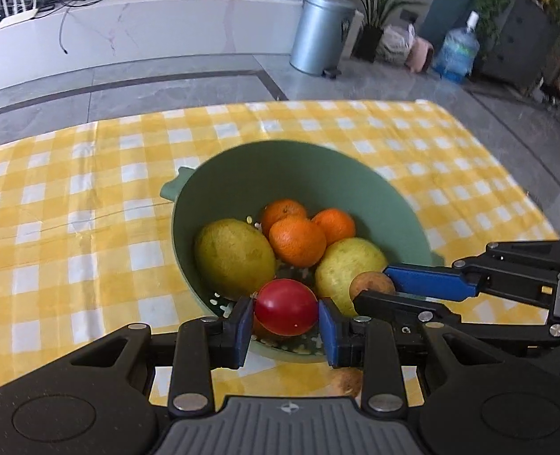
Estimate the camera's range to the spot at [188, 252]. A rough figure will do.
Roughly 23 centimeters.
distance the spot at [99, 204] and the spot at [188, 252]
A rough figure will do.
About 15 centimeters apart.
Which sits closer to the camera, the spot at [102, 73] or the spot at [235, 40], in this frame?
The spot at [102, 73], I think.
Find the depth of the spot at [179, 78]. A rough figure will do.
127 centimeters or so.
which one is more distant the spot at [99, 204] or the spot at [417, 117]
The spot at [417, 117] sits farther back.
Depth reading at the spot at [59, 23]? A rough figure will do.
About 99 centimeters from the camera.
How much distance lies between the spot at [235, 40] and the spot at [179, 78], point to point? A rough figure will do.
Around 40 centimeters, point to point.
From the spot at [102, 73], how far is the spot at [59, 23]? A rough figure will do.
Straight line: 34 centimeters.
